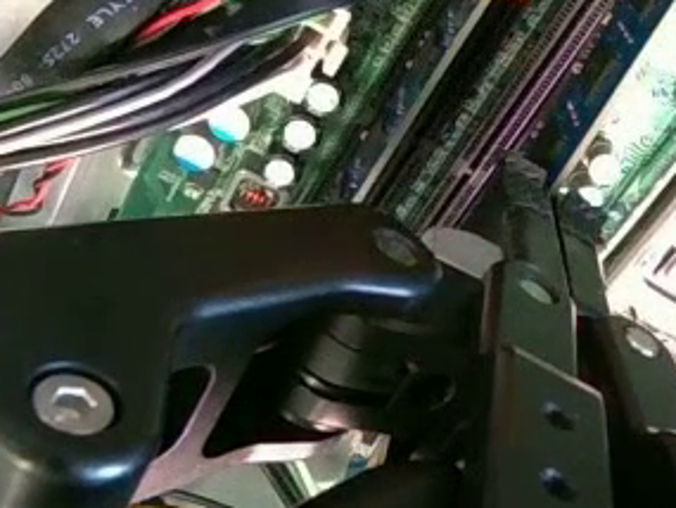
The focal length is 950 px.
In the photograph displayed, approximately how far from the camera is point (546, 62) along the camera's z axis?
0.173m

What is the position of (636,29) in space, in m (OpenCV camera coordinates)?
(0.054, -0.041, 0.166)

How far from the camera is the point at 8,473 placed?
7.0cm

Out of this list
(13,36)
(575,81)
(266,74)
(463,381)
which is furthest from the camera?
(13,36)

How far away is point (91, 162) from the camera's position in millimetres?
206

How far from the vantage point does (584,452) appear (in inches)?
3.45

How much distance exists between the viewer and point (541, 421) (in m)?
0.090

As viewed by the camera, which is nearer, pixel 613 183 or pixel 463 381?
pixel 463 381

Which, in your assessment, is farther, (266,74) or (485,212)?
(485,212)

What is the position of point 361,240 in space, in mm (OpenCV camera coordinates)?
(3, -2, 116)

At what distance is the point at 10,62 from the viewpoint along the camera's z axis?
12.9 cm

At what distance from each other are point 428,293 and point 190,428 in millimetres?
33

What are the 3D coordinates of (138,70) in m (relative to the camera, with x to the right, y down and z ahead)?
(-0.025, -0.023, 0.125)

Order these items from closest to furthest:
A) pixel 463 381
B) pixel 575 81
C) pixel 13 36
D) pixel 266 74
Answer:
1. pixel 463 381
2. pixel 266 74
3. pixel 575 81
4. pixel 13 36

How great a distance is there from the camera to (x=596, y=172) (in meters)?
0.183

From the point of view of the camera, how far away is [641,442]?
9.9cm

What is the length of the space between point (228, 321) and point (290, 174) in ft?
0.290

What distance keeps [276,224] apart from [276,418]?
0.024 meters

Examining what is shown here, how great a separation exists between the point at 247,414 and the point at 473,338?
0.095 feet

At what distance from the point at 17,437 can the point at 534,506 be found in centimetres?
4.1

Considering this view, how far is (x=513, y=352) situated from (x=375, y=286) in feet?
0.063

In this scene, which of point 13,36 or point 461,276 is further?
point 13,36

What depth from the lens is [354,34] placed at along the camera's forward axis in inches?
6.59
